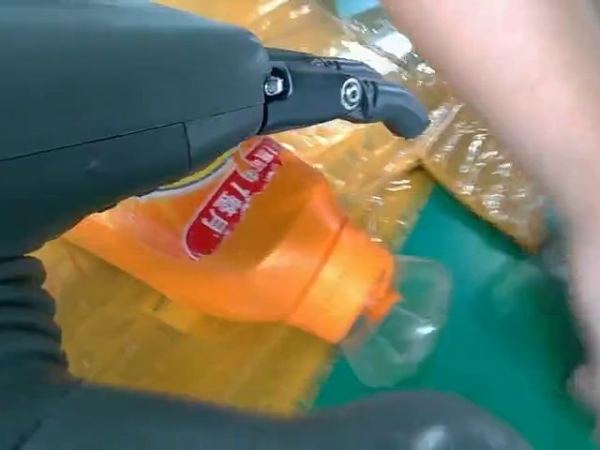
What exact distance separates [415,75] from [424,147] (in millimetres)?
100

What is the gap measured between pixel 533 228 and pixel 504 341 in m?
0.114

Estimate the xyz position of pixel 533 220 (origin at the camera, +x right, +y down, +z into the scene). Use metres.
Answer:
(0.188, -0.003, 0.314)

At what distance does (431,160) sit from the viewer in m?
0.313

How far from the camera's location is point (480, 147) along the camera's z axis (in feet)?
1.125

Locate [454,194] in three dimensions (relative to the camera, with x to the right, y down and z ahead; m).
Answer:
(0.118, -0.023, 0.304)

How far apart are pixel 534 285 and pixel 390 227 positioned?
119 millimetres

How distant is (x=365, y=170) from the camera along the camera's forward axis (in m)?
0.286

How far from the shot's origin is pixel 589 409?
0.232 meters

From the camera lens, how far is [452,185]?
30.7cm

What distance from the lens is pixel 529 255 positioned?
11.82 inches

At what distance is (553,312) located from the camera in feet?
0.897

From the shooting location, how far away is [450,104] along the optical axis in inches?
14.41

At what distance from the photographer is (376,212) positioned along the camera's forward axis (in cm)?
26.7

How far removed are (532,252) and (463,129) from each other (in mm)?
120

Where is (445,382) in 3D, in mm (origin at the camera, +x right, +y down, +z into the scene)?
(78, 84, 210)
